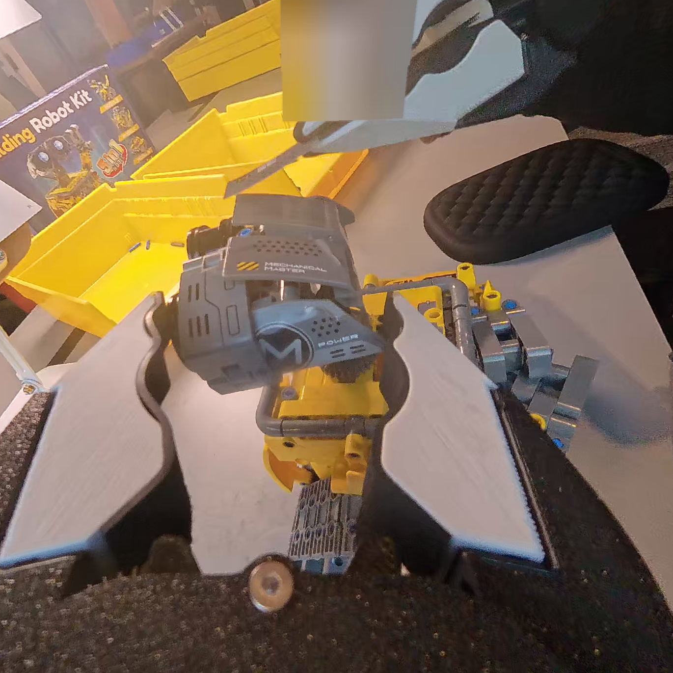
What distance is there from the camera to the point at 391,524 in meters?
0.074

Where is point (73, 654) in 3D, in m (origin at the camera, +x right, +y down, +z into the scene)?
(-0.030, 0.037, 0.042)

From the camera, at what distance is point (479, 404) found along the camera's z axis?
0.304ft

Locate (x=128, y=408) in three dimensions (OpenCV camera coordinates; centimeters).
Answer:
(-4.5, 1.5, 7.9)

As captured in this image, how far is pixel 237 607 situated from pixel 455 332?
150 millimetres

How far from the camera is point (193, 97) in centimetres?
94.5

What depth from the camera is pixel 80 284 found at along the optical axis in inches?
21.87

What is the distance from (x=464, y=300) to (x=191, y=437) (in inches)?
9.88

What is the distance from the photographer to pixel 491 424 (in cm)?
8.7

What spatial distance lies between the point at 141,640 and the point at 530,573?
5.4 centimetres

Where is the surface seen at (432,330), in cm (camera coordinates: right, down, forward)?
(2.6, -0.2, 11.6)

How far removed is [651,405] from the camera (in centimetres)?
25.6

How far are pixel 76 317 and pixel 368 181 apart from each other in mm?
406

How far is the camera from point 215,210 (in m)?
0.478

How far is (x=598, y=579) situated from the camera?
0.063 meters

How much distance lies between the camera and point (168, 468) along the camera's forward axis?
2.69 inches

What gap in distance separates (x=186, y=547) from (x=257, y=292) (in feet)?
0.278

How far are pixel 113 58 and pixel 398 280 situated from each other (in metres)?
0.796
